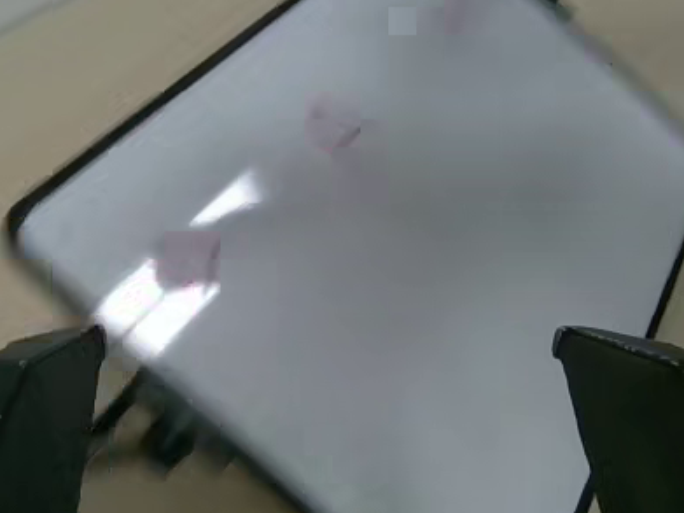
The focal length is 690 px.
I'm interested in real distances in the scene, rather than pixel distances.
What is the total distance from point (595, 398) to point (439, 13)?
0.255 metres

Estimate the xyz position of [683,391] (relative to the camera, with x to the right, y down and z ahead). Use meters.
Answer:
(0.037, 0.015, 0.077)

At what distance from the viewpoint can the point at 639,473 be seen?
84mm

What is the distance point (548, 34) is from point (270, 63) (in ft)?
0.525

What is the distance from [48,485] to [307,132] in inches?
7.69

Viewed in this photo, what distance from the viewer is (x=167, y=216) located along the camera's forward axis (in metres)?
0.216

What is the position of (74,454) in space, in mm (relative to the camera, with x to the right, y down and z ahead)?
(-34, 25, 84)

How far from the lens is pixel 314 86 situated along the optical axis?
0.870 ft

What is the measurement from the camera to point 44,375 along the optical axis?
7.5cm

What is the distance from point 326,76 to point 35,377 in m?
0.217

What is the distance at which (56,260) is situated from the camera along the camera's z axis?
0.648 feet

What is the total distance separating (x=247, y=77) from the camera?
9.89 inches

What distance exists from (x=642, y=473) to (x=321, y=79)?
8.37 inches

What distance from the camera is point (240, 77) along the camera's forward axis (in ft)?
0.821

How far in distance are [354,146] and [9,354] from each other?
19.8cm

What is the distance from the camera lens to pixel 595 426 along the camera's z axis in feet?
0.317

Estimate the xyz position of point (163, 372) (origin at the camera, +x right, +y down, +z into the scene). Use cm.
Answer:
(-5.3, 3.4, 19.8)

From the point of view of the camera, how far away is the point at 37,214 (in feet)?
0.656
